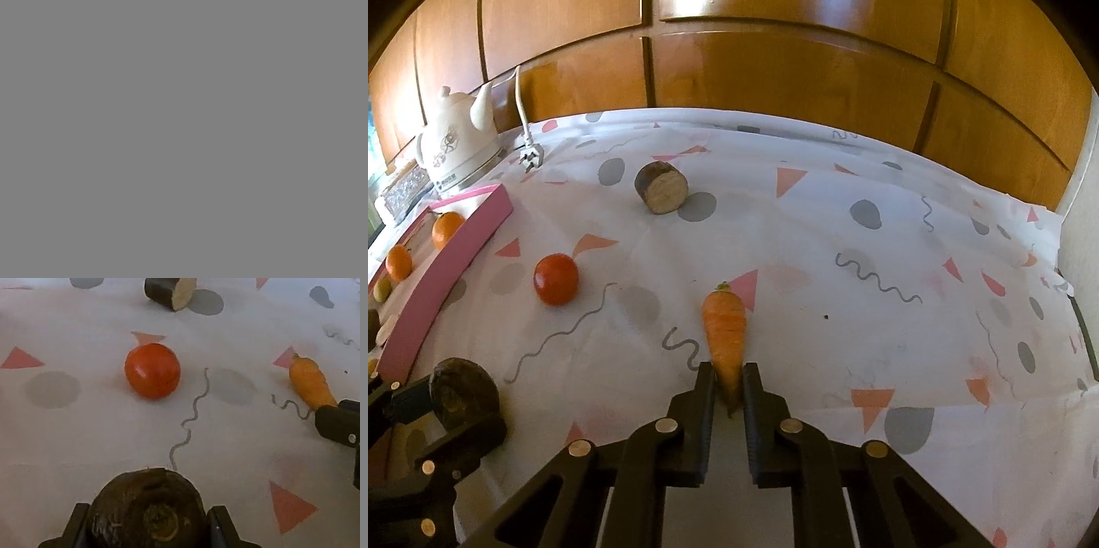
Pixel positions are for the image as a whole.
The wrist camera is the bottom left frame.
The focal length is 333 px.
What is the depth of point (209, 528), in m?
0.11
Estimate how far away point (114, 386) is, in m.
0.18
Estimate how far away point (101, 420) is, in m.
0.16
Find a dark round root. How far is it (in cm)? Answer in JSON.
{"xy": [149, 531], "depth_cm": 10.1}
